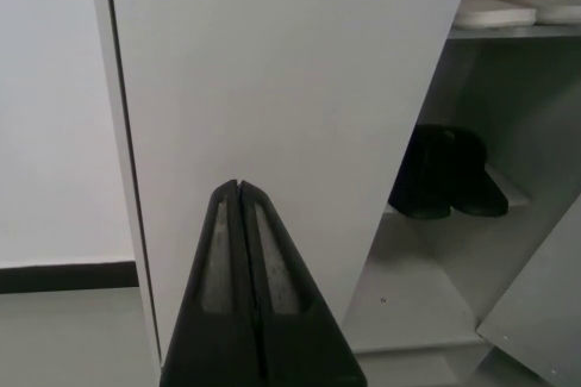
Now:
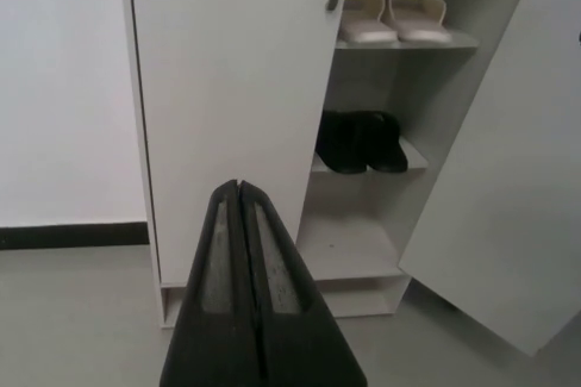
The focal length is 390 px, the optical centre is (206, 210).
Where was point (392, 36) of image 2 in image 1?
[527, 16]
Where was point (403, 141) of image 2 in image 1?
[490, 170]
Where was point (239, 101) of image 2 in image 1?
[283, 125]
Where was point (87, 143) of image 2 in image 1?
[63, 168]
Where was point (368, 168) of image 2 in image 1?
[452, 211]
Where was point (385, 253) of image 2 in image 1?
[455, 312]
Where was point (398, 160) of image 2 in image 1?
[492, 198]
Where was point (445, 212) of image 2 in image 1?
[567, 275]
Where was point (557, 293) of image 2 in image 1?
out of view
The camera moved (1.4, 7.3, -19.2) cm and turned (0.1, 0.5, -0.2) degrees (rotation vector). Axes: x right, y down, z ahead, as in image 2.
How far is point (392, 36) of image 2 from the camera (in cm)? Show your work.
Match in image 1: (527, 16)
Lens distortion: small
Corrected for the turn = (527, 16) rotated by (-0.1, -0.5, 0.2) degrees = (522, 19)
Shift in x = 522 − 392 = 130 px
Pixels from centre = 522 − 206 = 316 px
Depth = (focal length × move right − pixels from centre × move ahead) / shift = (390 × 1.4 − 316 × (-19.2)) / 130 = (546 − (-6067.2)) / 130 = 6613.2 / 130 = 50.9 cm
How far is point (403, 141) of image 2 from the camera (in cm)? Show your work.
Match in image 1: (490, 170)
Lens distortion: small
Corrected for the turn = (490, 170) rotated by (-0.1, -0.5, 0.2) degrees = (485, 172)
Shift in x = 485 − 403 = 82 px
Pixels from centre = 485 − 206 = 279 px
Depth = (focal length × move right − pixels from centre × move ahead) / shift = (390 × 1.4 − 279 × (-19.2)) / 82 = (546 − (-5356.8)) / 82 = 5902.8 / 82 = 72.0 cm
